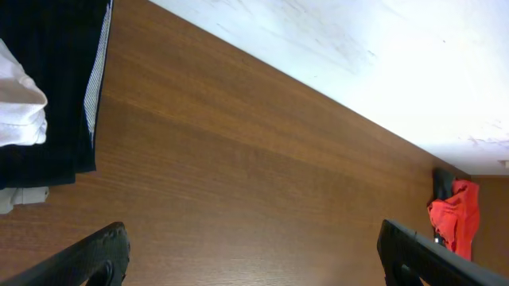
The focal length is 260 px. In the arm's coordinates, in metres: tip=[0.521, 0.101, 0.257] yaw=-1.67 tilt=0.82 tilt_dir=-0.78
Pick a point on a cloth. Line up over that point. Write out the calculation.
Cloth: pixel (24, 124)
Where the gripper would land: (133, 196)
Error right in the picture: about -0.098 m
Error up in the picture: about 0.065 m
Picture right, in the arm's axes = (cos(yaw), sin(yaw)) = (cos(-1.67), sin(-1.67)) = (-0.099, -0.995)
Picture up, in the arm's axes = (-sin(yaw), cos(yaw)) = (0.995, -0.099)
Move = error right * picture right + error up * picture up = -0.098 * (-0.099, -0.995) + 0.065 * (0.995, -0.099) = (0.074, 0.091) m
New position = tip + move = (0.521, 0.101) + (0.074, 0.091) = (0.595, 0.192) m
Length of the move = sqrt(0.074^2 + 0.091^2) = 0.117 m
Lined up before moving (within 0.02 m)? 0.117 >= 0.02, so no
